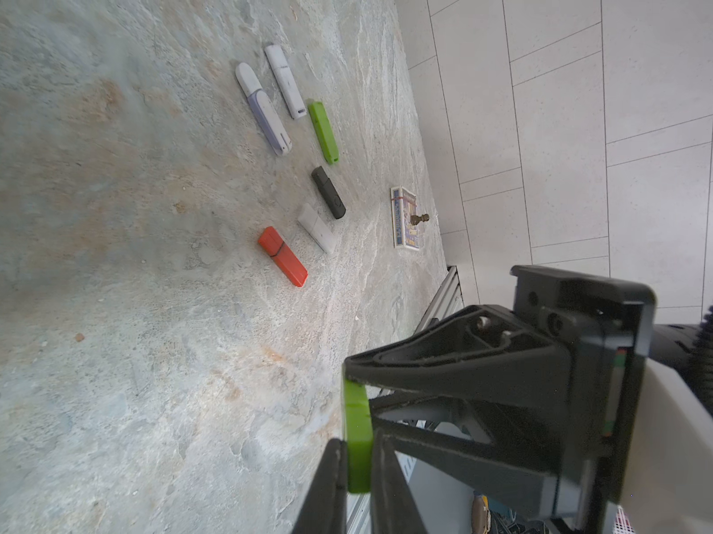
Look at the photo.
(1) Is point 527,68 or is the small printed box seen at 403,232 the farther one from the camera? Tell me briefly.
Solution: Point 527,68 sits farther back.
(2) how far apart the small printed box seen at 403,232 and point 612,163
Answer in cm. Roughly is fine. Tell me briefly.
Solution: About 41cm, straight-line.
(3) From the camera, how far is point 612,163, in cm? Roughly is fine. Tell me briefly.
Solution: 52cm or so.
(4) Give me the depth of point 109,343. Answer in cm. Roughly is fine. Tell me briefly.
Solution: Maybe 15cm.
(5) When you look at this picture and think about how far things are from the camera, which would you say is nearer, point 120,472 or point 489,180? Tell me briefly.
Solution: Point 120,472 is nearer the lens.
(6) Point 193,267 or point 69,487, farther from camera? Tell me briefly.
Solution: Looks like point 193,267.
